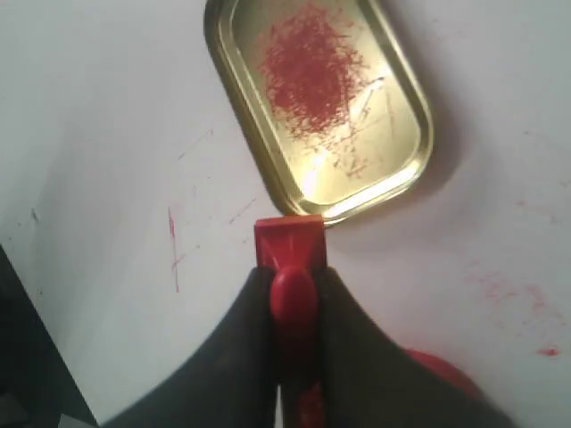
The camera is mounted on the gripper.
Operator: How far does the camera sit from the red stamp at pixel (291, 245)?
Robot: 11.3 cm or so.
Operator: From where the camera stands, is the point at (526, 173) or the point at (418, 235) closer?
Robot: The point at (526, 173) is nearer the lens.
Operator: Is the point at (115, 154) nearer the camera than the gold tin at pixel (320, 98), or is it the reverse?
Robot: The gold tin at pixel (320, 98) sits closer.
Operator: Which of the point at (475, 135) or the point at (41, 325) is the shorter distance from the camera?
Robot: It's the point at (475, 135).
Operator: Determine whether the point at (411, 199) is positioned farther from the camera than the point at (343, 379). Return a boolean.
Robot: true
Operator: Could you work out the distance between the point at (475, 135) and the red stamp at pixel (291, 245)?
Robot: I get 9.0 cm.
